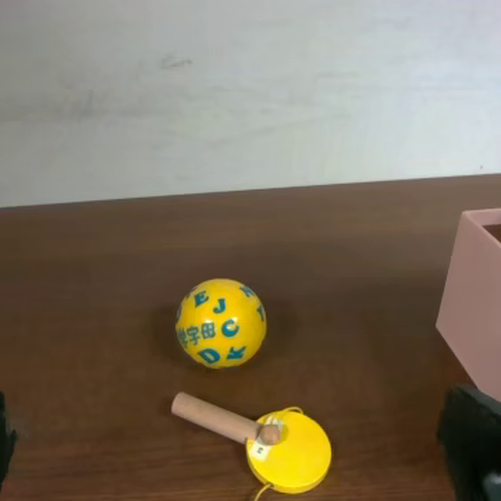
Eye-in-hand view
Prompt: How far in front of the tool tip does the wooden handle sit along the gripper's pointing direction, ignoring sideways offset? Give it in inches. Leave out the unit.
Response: 5.0

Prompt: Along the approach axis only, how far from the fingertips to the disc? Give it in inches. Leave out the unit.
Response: 4.2

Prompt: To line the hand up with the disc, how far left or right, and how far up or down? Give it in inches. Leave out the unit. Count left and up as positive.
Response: (-1.4, -5.9)

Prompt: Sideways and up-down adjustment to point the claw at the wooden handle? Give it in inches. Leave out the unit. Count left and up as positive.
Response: (-0.2, -5.7)

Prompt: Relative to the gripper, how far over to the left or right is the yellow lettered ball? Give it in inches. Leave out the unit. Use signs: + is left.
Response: 0.3

